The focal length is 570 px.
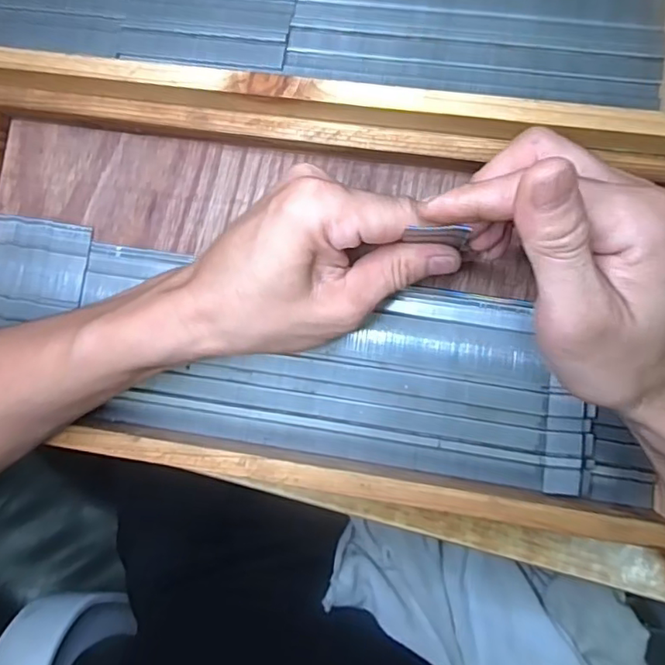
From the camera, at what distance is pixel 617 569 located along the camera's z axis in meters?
0.335

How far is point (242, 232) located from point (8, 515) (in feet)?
2.201

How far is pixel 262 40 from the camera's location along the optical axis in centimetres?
30.3

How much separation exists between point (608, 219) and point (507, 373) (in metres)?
0.139

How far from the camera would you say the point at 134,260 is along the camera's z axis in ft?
1.147

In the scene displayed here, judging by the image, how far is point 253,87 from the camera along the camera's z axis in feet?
0.925

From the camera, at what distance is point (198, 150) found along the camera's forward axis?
34.4cm

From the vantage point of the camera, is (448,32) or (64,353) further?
(448,32)

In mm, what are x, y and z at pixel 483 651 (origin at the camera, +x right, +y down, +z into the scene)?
(113, 235, 467)

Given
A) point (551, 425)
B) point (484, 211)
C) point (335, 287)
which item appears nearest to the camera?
point (484, 211)

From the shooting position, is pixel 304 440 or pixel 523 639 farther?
pixel 523 639

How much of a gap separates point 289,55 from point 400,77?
0.063 metres

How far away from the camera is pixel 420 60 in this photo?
0.298 metres

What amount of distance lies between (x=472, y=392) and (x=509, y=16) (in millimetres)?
208

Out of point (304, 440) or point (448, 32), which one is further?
point (304, 440)

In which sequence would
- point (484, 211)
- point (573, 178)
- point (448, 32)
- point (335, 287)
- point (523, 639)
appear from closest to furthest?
point (573, 178) < point (484, 211) < point (335, 287) < point (448, 32) < point (523, 639)

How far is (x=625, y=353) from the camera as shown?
0.210 m

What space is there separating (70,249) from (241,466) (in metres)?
0.169

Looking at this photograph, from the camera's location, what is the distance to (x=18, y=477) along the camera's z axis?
749 millimetres

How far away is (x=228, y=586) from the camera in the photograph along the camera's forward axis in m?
0.527

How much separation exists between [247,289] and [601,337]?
0.140 m

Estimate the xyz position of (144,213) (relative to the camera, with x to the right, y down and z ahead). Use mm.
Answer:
(-116, -75, 347)

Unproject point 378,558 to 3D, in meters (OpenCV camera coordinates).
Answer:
(0.038, 0.183, 0.504)
